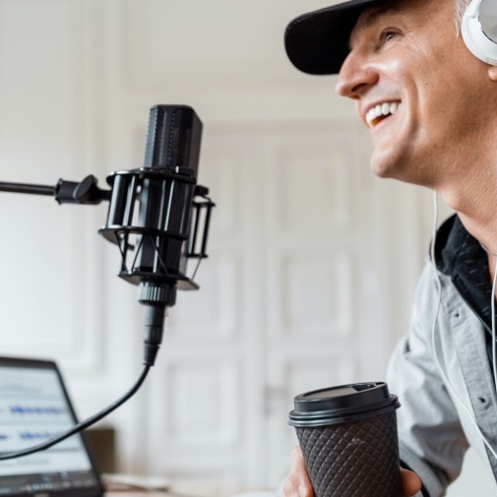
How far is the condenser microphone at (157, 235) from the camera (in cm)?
75.9
